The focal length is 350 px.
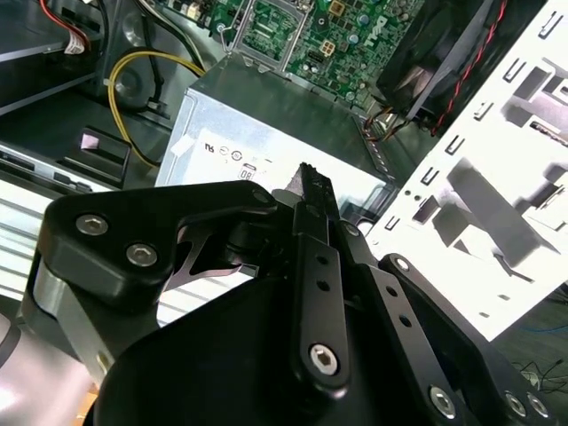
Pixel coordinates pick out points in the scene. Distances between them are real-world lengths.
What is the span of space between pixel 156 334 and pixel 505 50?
20.0 cm

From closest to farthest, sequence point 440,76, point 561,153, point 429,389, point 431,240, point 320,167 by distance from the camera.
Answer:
point 429,389
point 440,76
point 320,167
point 561,153
point 431,240

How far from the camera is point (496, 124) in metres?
0.354

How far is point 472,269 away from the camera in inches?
18.26

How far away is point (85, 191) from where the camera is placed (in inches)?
8.74

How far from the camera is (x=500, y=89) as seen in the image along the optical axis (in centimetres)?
17.6

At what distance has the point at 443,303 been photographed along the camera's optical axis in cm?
10.4

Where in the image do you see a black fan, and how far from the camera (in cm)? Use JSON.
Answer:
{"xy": [444, 62], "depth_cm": 18.3}

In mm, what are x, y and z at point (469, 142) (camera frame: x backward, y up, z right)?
(-192, 37, 102)

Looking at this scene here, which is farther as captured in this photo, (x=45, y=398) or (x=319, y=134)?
(x=45, y=398)

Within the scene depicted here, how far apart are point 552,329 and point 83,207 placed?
227.2 cm

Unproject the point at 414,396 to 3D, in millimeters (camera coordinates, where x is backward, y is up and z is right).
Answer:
(-64, -34, 24)

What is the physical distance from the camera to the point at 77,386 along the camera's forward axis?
15.62 inches

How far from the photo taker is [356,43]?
30.2cm

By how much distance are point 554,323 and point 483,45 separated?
82.76 inches

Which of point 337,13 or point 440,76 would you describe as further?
point 337,13

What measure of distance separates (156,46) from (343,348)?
13.36 inches

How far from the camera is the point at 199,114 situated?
204mm
